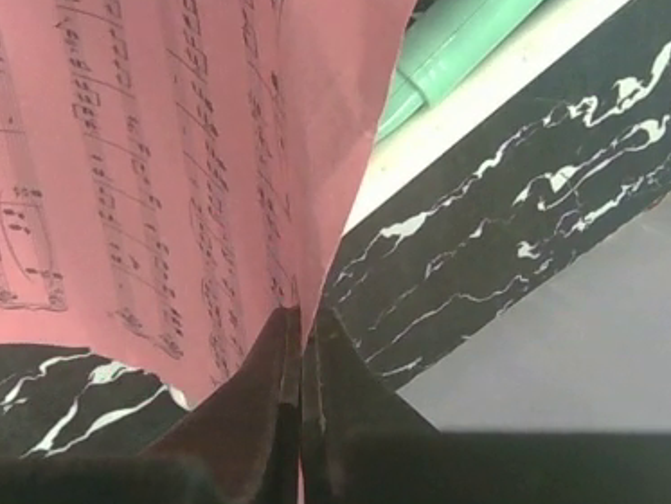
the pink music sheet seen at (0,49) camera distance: 24.5 cm
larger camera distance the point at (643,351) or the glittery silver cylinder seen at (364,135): glittery silver cylinder not found
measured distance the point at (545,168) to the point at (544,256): 6.6 cm
